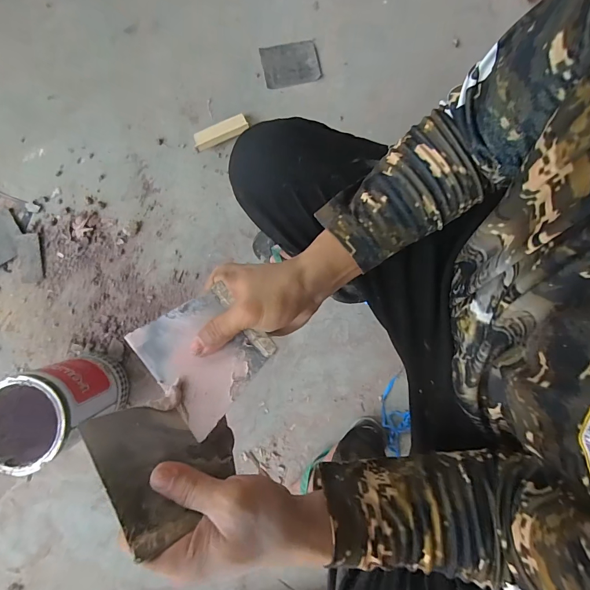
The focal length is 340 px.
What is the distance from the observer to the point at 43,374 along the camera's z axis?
619mm

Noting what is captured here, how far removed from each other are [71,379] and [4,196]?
0.489 m

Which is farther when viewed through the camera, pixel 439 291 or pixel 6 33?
pixel 6 33

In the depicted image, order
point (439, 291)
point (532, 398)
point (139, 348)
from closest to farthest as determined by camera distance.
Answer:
point (532, 398)
point (139, 348)
point (439, 291)

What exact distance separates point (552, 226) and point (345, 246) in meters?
0.160

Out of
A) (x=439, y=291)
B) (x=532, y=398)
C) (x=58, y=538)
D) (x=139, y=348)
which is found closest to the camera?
(x=532, y=398)

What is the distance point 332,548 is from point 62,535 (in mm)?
763

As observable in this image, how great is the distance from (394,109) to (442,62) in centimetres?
17.3

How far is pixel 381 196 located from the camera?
32.6cm

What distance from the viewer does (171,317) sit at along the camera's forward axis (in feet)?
1.048

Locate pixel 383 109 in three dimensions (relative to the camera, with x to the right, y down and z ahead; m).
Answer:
(0.229, -0.486, 0.843)

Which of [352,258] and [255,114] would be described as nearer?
[352,258]

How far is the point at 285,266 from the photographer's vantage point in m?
0.317

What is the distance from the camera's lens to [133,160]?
0.811 metres

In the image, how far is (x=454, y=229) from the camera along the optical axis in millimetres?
384

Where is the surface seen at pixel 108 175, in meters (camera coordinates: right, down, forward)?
(-0.449, -0.292, 0.810)

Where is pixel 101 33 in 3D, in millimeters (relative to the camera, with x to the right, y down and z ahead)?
(-485, -660, 809)

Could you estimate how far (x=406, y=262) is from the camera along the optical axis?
0.416 meters

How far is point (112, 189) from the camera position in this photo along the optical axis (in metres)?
0.809

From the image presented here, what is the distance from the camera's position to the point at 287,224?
0.394 meters

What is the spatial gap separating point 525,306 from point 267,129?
0.311m

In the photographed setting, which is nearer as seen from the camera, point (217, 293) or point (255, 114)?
point (217, 293)

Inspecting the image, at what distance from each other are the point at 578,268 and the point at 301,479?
2.299 ft
